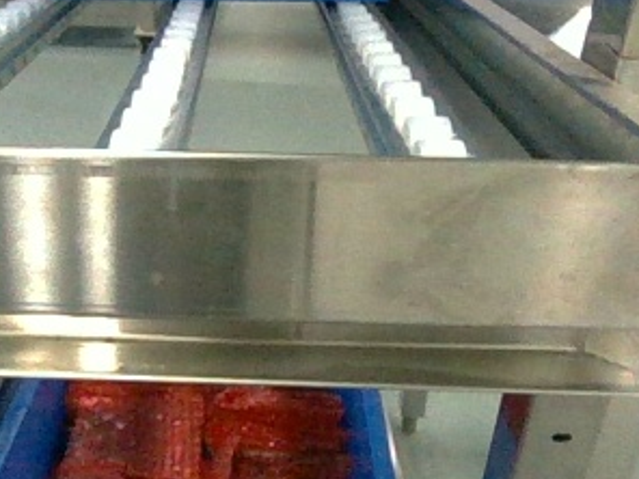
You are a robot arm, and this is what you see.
**Question:** Need the closer of the surface at (456, 359) and the surface at (504, 469) to the camera.
**Answer:** the surface at (456, 359)

**Question:** Would you say the surface at (335, 42) lies more than 200 cm from where the camera is?
**Answer:** no

**Question:** What's the distance to the surface at (80, 441) from the camera position, in centimetres?
**Answer:** about 86.9 cm

**Question:** Where along the depth axis is the surface at (568, 262), counting from the camera, in centimetres?
**Answer:** about 32.5 cm

